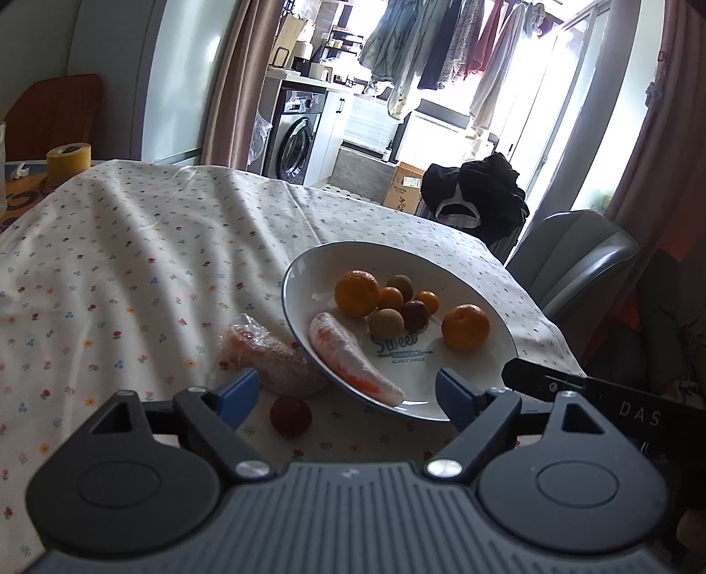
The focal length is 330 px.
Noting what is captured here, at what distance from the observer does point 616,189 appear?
77.5cm

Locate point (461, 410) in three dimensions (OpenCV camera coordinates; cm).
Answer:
(4.3, 4.4, 11.3)

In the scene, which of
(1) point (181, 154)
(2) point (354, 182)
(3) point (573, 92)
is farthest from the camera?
(2) point (354, 182)

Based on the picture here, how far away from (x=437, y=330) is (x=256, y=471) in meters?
0.26

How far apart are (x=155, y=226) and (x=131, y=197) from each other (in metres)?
0.09

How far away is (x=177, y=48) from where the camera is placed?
65.9 centimetres

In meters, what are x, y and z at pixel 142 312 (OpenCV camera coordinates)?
(-0.155, 0.014, 0.213)

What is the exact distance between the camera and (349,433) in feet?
0.63

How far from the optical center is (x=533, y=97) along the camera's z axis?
1.58 metres

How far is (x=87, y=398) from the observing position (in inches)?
5.71

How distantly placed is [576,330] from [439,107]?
6.688 ft

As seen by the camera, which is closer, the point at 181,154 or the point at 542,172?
the point at 181,154

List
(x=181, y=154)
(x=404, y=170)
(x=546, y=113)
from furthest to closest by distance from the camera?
1. (x=404, y=170)
2. (x=546, y=113)
3. (x=181, y=154)

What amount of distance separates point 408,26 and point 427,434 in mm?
2202

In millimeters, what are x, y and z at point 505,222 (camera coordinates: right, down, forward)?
(589, -270, 1107)

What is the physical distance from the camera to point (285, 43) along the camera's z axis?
1.28m

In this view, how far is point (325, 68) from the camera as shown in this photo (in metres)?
1.66

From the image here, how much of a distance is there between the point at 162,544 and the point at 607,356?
149.7 cm

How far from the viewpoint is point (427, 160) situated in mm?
2522

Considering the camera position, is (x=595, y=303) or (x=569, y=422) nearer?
(x=569, y=422)

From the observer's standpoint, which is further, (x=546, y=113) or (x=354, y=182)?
(x=354, y=182)

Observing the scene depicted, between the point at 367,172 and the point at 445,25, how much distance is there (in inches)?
55.68

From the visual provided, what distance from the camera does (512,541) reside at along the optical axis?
3.7 centimetres
